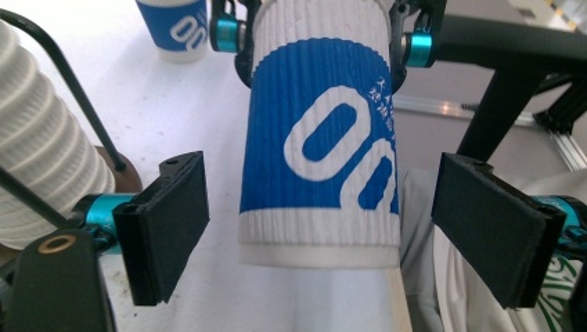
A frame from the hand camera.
Range to the cup near (321, 139) (cm)? Tell me briefly. I'd say 8.7 cm.
Give me the range from the camera to pixel (320, 181). [cm] Tell me briefly. Around 8.4 cm.
Which one's nearer, pixel (155, 274) or pixel (416, 210)? Tell me briefly. Pixel (155, 274) is closer to the camera.
